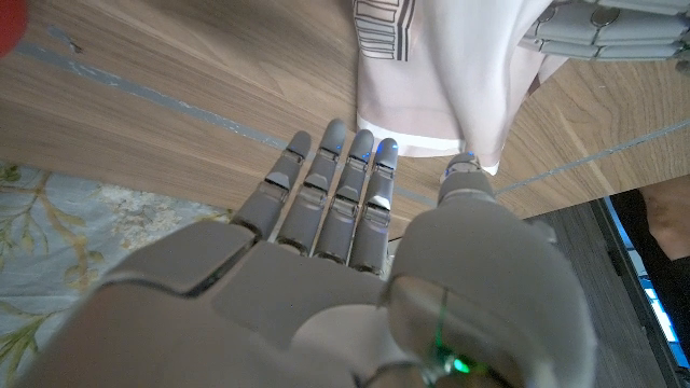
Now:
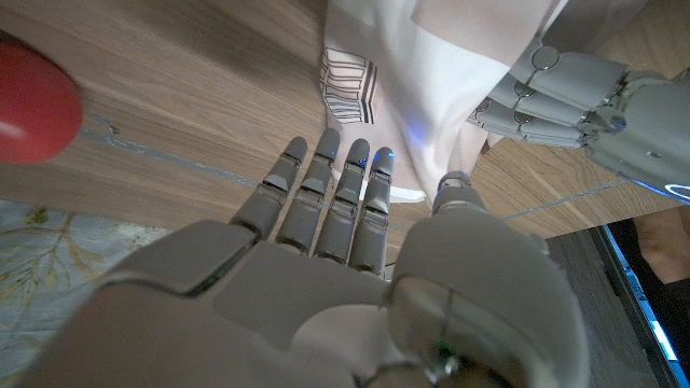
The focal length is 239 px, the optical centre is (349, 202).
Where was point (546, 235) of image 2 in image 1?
[560, 204]
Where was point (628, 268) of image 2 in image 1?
[631, 249]
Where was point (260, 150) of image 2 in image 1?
[254, 84]
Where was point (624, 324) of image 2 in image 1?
[624, 303]
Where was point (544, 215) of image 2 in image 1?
[564, 178]
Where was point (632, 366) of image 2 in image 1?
[630, 343]
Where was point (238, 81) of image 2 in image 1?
out of view
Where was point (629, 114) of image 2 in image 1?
out of view
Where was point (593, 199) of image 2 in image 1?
[621, 158]
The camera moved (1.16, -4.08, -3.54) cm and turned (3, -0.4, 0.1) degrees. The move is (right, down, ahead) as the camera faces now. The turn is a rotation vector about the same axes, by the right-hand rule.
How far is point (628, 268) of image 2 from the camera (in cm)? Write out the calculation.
Match in image 1: (631, 249)
Lens distortion: small
With the camera's turn undone = (631, 249) rotated by (-3, 0.4, -0.1) degrees = (638, 262)
Disparity in x = 638 - 628 = 10 px
Pixels from centre = 638 - 349 = 289 px
Depth = (focal length × move right - pixels from centre × move ahead) / disparity = (239 × 1.16 - 289 × (-3.54)) / 10 = (277.24 - (-1023.06)) / 10 = 1300.3 / 10 = 130.0 cm
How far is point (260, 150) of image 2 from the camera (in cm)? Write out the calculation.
Match in image 1: (254, 84)
Lens distortion: small, but non-square pixels can throw off triangulation
Depth by eye ≈ 28.5 cm
